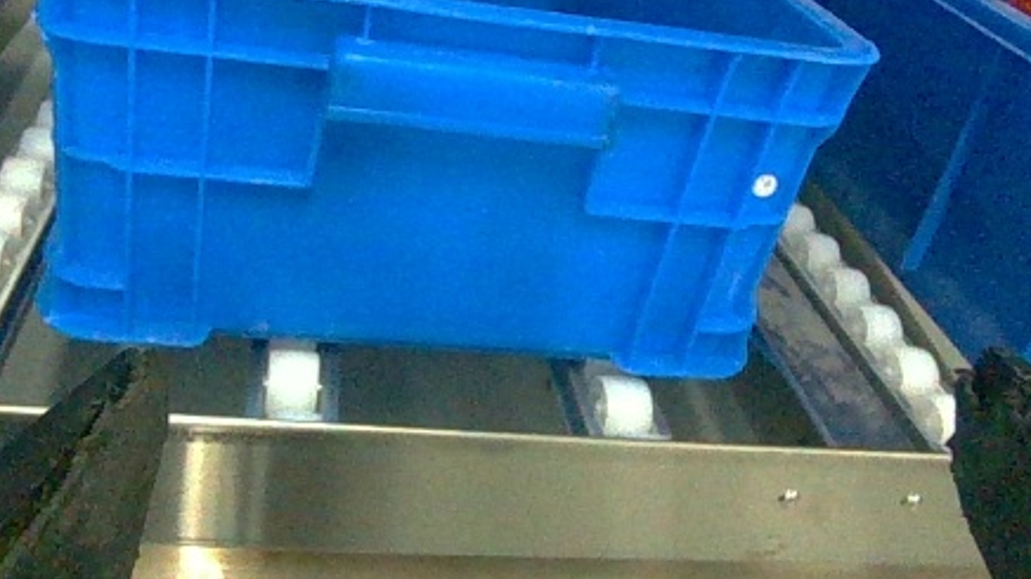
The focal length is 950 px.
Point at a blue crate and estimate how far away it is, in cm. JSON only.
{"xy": [417, 81], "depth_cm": 32.9}
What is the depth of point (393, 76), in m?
0.328
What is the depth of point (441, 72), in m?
0.329
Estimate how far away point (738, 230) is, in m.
0.401
